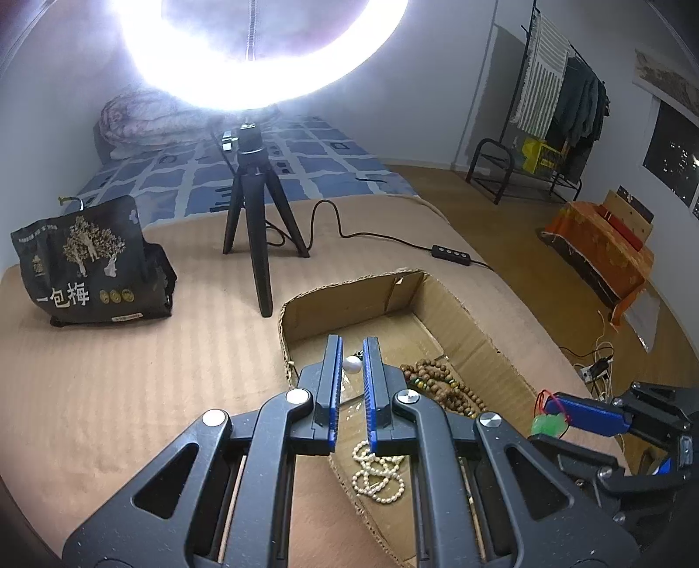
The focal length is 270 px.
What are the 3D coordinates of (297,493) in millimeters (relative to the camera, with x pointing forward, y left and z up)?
(159, 42, -172)

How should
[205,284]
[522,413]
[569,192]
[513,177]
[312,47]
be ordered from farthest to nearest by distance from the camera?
[569,192] → [513,177] → [205,284] → [522,413] → [312,47]

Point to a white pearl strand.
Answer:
(376, 472)

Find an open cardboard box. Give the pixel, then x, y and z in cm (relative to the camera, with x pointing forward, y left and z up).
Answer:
(302, 306), at (23.6, 4.3, -2.7)

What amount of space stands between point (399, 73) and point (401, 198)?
1.26m

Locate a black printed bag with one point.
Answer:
(88, 271)

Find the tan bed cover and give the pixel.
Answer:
(109, 393)

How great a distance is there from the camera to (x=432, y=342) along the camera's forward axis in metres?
0.28

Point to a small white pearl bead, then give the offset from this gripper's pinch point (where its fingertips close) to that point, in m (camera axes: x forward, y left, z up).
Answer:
(352, 364), offset (-0.010, -0.001, -0.006)

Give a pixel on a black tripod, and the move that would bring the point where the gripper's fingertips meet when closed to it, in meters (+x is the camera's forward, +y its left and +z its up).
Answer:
[254,210], offset (0.122, 0.096, 0.101)

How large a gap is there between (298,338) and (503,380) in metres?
0.20

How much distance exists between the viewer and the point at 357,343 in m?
0.27

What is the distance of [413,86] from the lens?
4.421 feet

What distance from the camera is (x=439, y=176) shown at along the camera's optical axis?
1.71 meters

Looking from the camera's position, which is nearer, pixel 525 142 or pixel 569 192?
pixel 525 142

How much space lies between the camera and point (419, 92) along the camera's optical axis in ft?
4.54

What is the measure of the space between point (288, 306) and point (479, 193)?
5.840 feet

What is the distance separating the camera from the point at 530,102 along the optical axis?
3.894 ft

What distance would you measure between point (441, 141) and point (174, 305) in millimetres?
1961

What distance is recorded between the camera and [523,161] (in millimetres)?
1535

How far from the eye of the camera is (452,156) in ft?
5.98

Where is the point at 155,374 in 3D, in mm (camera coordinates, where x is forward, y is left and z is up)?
(207, 197, -99)

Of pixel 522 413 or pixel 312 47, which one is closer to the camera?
pixel 312 47
